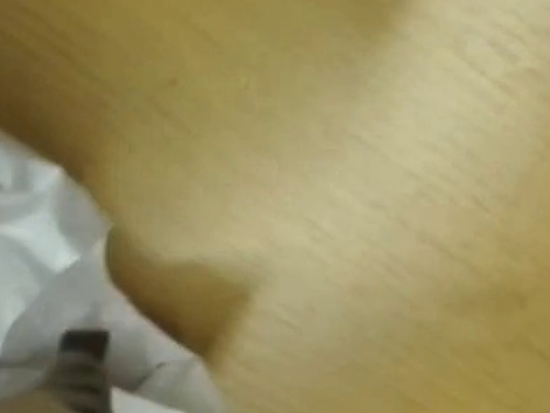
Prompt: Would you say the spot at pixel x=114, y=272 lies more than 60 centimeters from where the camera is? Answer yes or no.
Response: No

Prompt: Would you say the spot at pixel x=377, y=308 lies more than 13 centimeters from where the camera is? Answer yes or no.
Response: Yes

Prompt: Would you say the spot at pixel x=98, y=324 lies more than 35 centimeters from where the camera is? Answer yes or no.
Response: No

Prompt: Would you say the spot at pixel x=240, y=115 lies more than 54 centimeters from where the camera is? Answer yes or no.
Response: No

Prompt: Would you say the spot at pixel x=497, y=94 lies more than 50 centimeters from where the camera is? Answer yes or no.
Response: No

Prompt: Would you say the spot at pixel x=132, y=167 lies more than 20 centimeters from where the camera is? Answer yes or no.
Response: Yes

